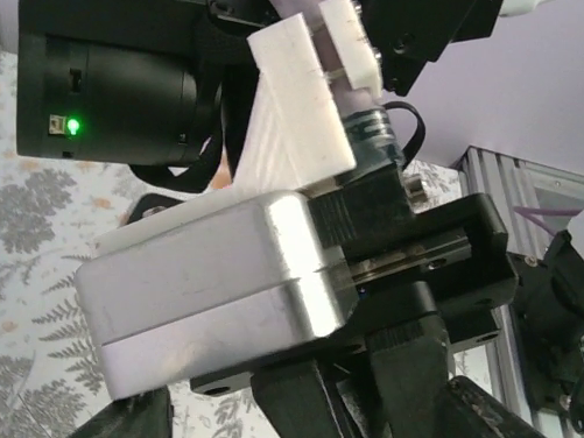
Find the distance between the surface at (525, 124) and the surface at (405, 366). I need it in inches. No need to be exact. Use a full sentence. The distance of the surface at (525, 124) from the surface at (405, 366) is about 28 inches.
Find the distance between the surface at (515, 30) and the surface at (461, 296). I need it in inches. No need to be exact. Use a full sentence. Going straight from the surface at (515, 30) to the surface at (461, 296) covers 24 inches.
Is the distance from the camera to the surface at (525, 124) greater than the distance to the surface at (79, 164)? Yes.
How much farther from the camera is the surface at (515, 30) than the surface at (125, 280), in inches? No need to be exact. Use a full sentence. Taking the surface at (125, 280) as the reference, the surface at (515, 30) is farther away by 22 inches.
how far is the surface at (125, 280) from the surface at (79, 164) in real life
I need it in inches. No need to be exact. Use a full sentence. The actual distance between the surface at (79, 164) and the surface at (125, 280) is close to 21 inches.
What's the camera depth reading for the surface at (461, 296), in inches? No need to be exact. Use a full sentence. The estimated depth of the surface at (461, 296) from the camera is 6 inches.
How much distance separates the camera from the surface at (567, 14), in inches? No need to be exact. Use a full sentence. In camera coordinates, the surface at (567, 14) has a depth of 25 inches.
